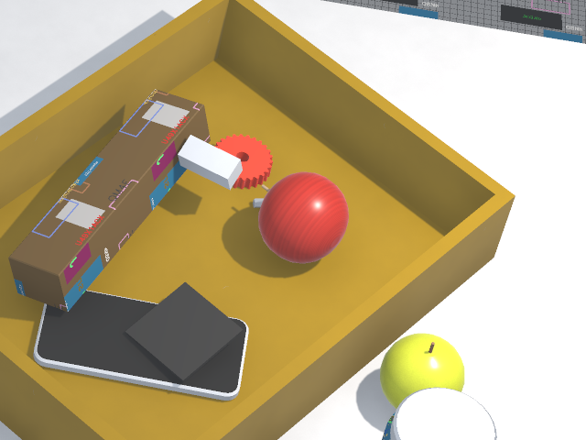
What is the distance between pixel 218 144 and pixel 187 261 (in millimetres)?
117

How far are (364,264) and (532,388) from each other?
0.164 metres

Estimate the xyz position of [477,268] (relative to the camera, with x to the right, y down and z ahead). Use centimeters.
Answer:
(14.5, 3.8, 198.9)

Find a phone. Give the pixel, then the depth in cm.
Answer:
(119, 357), 186.9 cm

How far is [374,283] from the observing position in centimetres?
196.5

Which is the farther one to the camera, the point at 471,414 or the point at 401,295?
the point at 401,295

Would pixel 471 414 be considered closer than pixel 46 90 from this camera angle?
Yes

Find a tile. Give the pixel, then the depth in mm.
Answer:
[184, 332], 1880 mm

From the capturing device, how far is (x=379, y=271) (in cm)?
197.4

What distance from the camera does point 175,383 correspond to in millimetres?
1862

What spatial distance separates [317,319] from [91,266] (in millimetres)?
179

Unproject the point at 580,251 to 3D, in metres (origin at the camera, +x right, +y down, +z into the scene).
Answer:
(0.229, 0.025, 2.026)

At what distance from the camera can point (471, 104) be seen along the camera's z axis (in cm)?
211.2

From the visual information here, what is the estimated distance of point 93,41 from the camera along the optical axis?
6.854ft

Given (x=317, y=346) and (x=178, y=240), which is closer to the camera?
(x=317, y=346)

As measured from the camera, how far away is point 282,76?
6.727 ft

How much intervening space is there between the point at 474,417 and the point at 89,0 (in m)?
0.568

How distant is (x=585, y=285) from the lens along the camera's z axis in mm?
2003

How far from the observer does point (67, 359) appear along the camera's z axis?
1.859 m
